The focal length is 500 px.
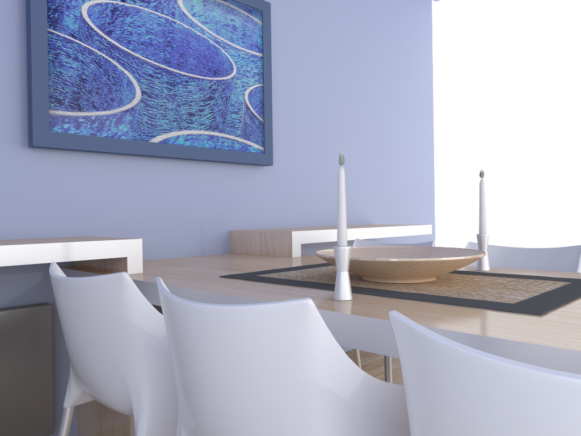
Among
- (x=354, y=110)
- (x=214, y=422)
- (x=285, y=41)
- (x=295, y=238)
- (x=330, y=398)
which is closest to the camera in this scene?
(x=330, y=398)

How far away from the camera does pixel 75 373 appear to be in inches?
53.6

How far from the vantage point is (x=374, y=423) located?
0.85 meters

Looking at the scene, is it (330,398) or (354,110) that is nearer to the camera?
(330,398)

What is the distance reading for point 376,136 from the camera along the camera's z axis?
143 inches

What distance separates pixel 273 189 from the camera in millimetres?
2898

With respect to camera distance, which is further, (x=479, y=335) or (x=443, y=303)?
(x=443, y=303)

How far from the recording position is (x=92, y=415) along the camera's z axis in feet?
6.50

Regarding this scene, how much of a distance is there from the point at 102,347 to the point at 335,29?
2.71m

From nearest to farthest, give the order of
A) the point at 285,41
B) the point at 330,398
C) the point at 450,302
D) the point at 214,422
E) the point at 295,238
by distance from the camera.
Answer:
1. the point at 330,398
2. the point at 214,422
3. the point at 450,302
4. the point at 295,238
5. the point at 285,41

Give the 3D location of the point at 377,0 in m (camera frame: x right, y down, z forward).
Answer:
(0.63, -1.58, 3.65)

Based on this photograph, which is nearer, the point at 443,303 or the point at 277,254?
the point at 443,303

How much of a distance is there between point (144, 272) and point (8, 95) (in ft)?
2.85

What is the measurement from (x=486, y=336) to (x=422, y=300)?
32 centimetres

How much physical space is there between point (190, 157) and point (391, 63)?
2036mm

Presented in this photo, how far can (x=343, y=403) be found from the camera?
0.80 meters

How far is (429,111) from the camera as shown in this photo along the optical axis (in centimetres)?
417

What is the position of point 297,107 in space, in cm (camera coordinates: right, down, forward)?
(4, -67, 304)

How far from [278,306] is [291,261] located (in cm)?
137

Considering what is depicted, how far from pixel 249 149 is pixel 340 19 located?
1287 millimetres

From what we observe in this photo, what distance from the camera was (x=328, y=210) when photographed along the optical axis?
3244mm

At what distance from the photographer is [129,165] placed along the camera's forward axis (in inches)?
89.0

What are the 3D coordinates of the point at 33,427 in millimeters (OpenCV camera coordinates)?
(-966, 789, 1894)
